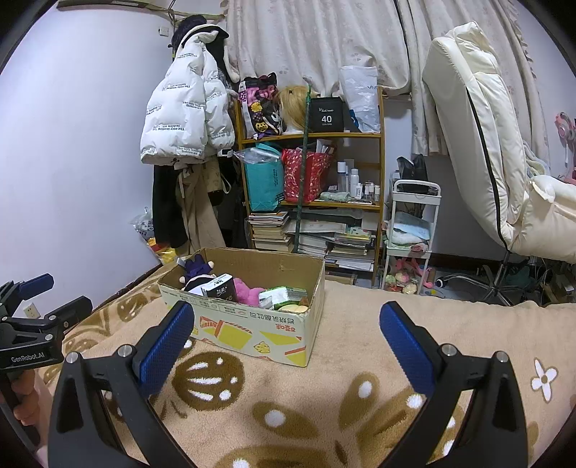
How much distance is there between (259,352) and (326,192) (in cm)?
89.2

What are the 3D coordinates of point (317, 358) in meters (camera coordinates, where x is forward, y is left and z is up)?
(0.302, -0.046, -0.182)

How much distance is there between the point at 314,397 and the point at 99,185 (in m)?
1.308

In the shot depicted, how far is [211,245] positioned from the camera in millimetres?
1204

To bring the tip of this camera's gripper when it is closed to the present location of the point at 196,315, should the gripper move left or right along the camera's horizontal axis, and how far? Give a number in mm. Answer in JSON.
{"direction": "left", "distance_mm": 138}

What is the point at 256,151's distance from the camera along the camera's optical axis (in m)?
0.986

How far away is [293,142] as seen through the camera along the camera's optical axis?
98.2 cm

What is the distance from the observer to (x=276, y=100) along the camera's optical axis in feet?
3.130

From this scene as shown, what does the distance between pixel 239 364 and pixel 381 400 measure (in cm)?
21.2

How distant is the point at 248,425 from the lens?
0.204m

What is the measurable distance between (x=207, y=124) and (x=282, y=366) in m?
0.965

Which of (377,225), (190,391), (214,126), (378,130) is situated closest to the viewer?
(190,391)

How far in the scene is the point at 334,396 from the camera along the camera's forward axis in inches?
9.42

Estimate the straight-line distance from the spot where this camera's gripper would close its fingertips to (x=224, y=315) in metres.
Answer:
0.184

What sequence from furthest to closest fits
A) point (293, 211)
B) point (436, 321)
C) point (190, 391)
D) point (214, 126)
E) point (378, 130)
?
1. point (293, 211)
2. point (214, 126)
3. point (378, 130)
4. point (436, 321)
5. point (190, 391)

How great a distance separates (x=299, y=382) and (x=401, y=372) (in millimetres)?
151

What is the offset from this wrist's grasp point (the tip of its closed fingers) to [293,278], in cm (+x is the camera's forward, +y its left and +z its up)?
(26.2, -1.0, -3.3)

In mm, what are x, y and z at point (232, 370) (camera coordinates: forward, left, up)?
(285, 82, -197)

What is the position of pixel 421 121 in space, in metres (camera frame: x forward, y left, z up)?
(0.817, -0.643, 0.565)

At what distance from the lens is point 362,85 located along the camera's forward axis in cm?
75.0

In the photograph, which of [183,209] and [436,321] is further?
[183,209]

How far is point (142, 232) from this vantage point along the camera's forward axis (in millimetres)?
1047

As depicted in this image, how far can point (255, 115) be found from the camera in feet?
3.024

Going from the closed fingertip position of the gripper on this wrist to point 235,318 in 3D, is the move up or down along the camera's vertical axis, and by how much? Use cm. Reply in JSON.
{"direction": "down", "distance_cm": 6.7}

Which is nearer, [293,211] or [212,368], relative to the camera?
[212,368]

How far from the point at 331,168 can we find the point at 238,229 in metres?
0.625

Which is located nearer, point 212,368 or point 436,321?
point 212,368
